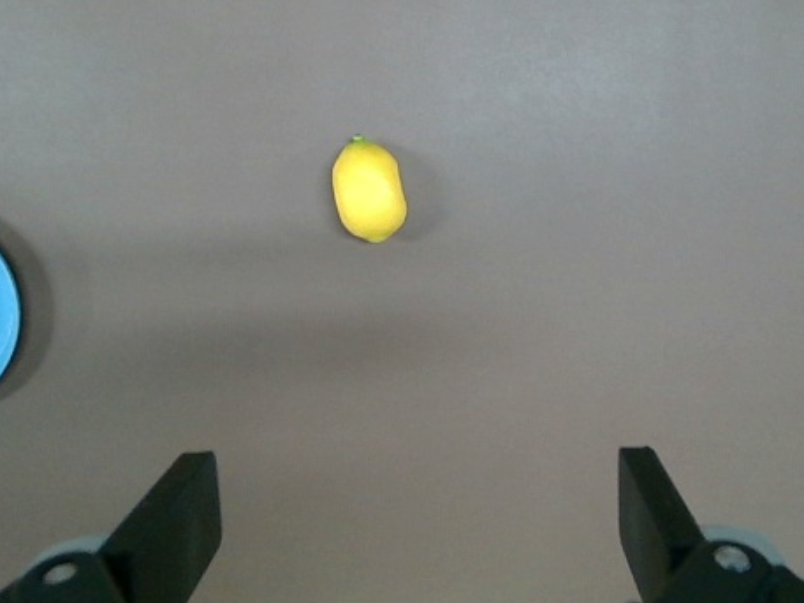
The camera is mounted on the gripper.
- Could you tell me how far to the left or right the lemon at 365,171 is from the fingers (metres)?
- left by 0.068 meters
- gripper cam: up or down to line up with the lemon at 365,171?
- up
- Looking at this photo, what's the depth of the lemon at 365,171 (metres)?
- about 0.565 meters
